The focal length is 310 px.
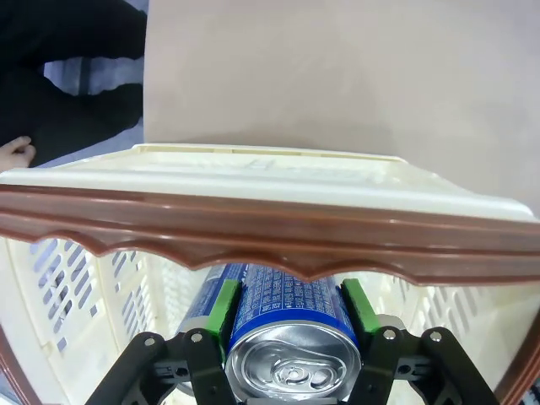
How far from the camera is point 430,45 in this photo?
0.22m

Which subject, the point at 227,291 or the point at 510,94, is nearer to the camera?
the point at 227,291

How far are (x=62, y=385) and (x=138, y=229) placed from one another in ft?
0.56

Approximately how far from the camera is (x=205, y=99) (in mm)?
253

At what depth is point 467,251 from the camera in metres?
0.06

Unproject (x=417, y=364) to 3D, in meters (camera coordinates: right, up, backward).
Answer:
(0.052, -0.055, -0.088)

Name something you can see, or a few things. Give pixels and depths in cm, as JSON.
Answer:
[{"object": "blue can", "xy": [291, 333], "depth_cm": 9.6}]

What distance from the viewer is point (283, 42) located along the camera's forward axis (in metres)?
0.23

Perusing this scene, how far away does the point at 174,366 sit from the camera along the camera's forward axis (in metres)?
0.09

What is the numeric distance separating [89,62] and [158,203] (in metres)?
1.29

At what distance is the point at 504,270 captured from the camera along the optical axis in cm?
6.1

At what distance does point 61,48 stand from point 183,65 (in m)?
0.48

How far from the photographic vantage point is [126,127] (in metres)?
0.88

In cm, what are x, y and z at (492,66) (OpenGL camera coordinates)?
(21.8, 13.8, -21.7)

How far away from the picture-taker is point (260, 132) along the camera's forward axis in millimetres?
257

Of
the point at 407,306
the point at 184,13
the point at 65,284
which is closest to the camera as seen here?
the point at 65,284

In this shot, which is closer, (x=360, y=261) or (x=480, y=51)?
(x=360, y=261)

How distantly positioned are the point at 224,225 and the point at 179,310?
0.28m
